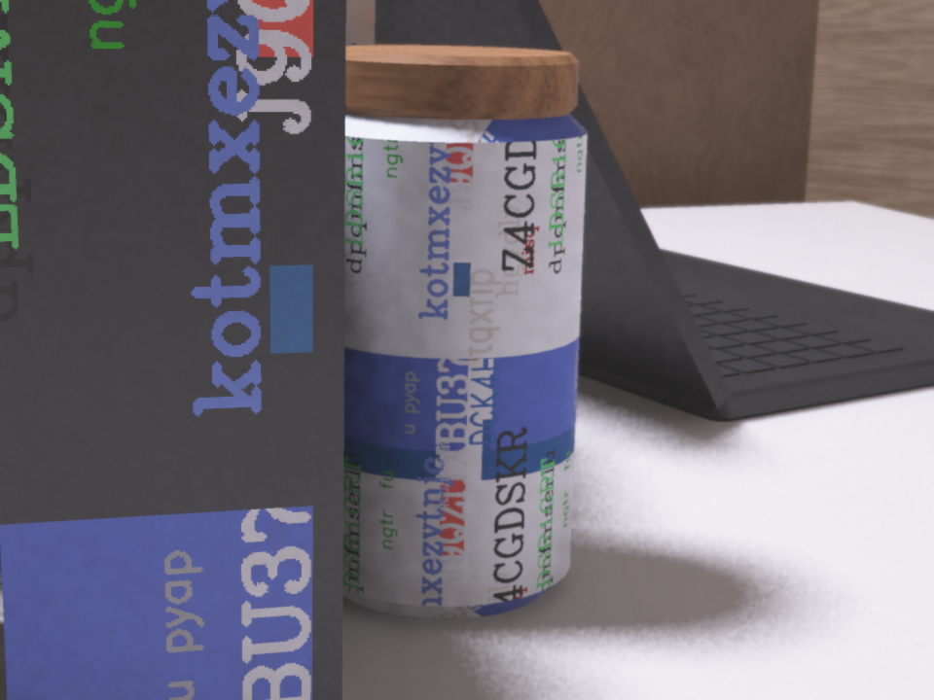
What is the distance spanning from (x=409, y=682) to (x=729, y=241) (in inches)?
27.80

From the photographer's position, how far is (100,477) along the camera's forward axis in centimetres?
28.0

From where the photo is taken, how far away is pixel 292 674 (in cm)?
29.8

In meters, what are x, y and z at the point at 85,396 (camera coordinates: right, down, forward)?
(-0.066, 0.008, 0.276)

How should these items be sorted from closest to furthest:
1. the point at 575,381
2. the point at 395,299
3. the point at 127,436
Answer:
the point at 127,436
the point at 395,299
the point at 575,381

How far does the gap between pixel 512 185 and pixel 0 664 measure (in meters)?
0.17

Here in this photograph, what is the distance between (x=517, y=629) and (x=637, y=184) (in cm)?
89.7

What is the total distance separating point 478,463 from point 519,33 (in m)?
0.18

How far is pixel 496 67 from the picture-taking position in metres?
0.38

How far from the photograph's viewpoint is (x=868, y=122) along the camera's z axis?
10.541 ft

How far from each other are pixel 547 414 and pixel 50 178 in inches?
6.79

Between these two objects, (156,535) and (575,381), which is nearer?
(156,535)

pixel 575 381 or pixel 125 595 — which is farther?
pixel 575 381

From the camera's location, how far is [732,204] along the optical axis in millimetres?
1308

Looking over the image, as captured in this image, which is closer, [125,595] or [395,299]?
[125,595]

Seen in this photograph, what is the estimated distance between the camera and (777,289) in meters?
0.81

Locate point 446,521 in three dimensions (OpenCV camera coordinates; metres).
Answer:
(-0.005, 0.043, 0.400)

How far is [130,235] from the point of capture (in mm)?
272

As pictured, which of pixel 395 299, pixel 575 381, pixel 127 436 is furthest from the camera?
pixel 575 381

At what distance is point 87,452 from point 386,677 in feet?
0.41

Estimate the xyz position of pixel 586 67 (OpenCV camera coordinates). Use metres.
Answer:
(0.092, -0.219, 1.232)

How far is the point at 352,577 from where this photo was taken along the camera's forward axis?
1.351ft

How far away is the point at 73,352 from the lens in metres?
0.27
